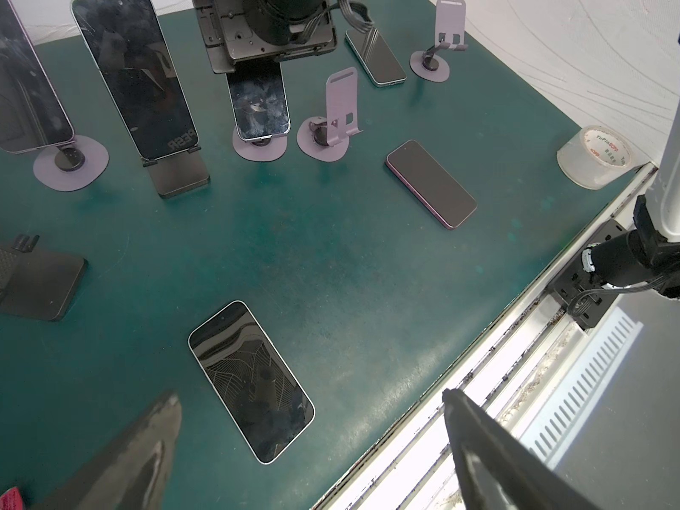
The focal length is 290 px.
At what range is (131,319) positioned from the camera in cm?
29.7

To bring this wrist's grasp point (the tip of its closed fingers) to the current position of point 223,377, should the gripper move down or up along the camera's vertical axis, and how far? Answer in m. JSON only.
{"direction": "down", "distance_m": 0.073}

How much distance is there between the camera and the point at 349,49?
1.822 feet

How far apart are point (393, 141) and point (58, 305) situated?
1.630 ft

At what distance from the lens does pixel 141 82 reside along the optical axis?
0.279 metres

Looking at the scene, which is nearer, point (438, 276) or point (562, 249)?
point (438, 276)

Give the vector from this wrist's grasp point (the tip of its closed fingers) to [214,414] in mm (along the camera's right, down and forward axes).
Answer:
(-119, 105, 191)

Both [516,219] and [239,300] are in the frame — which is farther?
[516,219]

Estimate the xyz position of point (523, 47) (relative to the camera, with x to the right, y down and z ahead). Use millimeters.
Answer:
(396, -423, 656)

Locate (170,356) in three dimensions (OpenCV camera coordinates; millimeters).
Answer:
(-184, 102, 294)

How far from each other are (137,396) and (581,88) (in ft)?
2.942

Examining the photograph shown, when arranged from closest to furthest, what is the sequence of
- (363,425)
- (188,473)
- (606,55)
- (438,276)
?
(188,473) < (363,425) < (438,276) < (606,55)

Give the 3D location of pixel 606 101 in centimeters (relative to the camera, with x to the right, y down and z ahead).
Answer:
(51.7, -28.2, 60.9)

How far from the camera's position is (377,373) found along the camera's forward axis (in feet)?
1.123

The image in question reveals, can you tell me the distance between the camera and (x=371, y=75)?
1.744 ft

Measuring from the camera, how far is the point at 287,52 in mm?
261

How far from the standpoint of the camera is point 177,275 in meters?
0.326

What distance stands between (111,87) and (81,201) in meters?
0.149

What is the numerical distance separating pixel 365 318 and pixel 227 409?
18.1 centimetres

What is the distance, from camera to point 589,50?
0.588 meters

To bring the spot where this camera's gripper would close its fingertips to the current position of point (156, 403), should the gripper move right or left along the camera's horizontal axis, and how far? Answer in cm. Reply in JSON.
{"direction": "left", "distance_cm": 4.3}

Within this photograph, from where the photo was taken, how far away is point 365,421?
1.052 ft

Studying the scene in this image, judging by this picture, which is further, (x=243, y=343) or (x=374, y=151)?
(x=374, y=151)

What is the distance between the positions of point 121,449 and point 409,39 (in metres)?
0.748

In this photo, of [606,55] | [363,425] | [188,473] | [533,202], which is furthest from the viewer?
[606,55]

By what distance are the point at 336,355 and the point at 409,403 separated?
0.095 m

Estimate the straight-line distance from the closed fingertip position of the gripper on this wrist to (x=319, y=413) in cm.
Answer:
24.4
